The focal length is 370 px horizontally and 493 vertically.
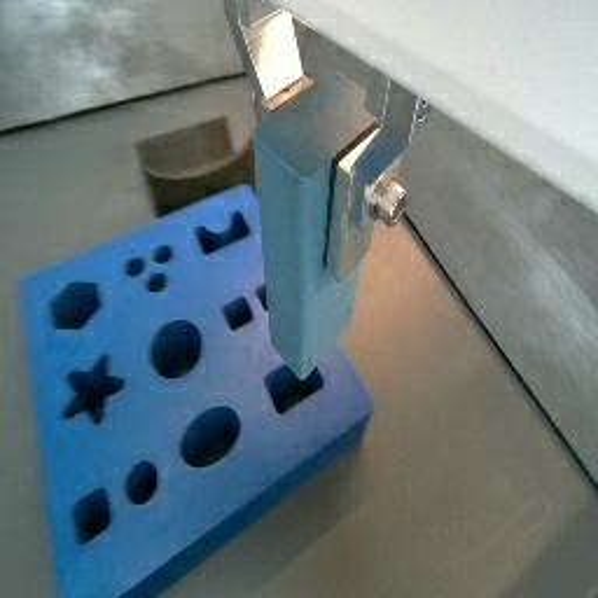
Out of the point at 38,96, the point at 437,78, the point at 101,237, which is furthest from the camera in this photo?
the point at 38,96

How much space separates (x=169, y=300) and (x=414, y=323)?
0.25m

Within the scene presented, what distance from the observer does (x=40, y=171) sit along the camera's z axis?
465mm

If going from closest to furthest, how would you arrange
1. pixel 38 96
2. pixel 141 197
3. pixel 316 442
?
pixel 316 442
pixel 141 197
pixel 38 96

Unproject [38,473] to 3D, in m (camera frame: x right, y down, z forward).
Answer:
(-0.206, 0.105, 0.294)

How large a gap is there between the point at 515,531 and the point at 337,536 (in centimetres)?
14.6

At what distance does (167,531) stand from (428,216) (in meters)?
0.37

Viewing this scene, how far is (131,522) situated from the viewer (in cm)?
23.7

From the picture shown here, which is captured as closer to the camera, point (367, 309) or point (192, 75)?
point (367, 309)

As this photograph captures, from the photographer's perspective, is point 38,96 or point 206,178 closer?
point 206,178

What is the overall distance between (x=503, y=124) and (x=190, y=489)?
244mm

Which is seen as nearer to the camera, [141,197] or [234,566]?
[234,566]

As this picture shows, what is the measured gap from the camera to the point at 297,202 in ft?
0.41

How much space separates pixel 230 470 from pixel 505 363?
28.8cm

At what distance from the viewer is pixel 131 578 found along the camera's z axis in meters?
0.22

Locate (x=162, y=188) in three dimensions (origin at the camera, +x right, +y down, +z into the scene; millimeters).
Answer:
(-135, -89, 380)

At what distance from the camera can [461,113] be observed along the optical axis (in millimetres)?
71

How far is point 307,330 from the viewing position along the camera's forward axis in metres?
0.17

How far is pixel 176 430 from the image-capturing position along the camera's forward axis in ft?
0.88

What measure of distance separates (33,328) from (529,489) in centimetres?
43.1

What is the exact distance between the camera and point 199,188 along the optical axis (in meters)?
0.40

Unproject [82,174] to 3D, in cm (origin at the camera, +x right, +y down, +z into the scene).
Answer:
(-26.9, -12.3, 46.7)

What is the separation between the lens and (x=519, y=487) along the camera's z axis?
12.30 inches
